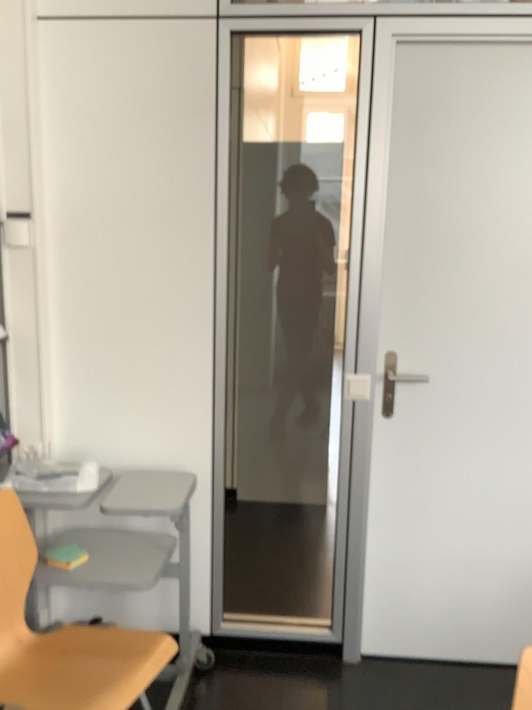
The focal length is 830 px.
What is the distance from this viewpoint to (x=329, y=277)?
14.0 feet

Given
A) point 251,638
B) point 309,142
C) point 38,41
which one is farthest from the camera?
point 309,142

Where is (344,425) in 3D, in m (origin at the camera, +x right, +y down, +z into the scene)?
(0.26, 0.24, 2.79)

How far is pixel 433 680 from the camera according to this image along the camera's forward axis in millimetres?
2866

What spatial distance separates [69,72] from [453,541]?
200 centimetres

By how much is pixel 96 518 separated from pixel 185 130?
1.25 metres

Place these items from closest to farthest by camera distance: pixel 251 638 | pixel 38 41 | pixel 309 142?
pixel 38 41 → pixel 251 638 → pixel 309 142

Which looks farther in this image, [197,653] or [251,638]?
[251,638]

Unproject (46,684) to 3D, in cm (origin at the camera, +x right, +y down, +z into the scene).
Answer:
(-55, 82, 202)

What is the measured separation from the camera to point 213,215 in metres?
2.67

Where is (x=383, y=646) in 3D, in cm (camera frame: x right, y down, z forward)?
(42, 105, 299)

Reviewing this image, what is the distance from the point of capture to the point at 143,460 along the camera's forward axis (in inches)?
112

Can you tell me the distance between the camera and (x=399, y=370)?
9.18ft

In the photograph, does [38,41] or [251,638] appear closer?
[38,41]

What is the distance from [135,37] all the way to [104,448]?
133cm

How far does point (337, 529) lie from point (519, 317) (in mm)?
935

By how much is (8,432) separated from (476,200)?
1.71m

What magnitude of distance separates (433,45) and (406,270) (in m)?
0.68

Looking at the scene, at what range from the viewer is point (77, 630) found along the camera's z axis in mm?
2452

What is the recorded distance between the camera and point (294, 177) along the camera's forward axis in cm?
422

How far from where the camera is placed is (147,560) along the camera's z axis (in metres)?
2.63

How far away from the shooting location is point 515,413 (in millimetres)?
2804
